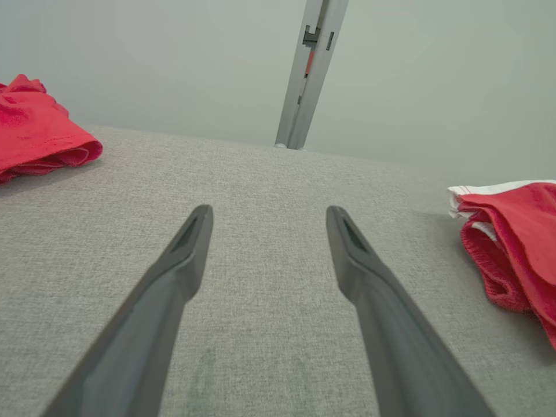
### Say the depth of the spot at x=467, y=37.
62.1 cm.

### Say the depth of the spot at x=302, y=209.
26.8 cm.

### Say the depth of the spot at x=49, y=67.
50.0 cm.

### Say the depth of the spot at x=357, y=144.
74.3 cm.

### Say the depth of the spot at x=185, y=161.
29.8 cm.

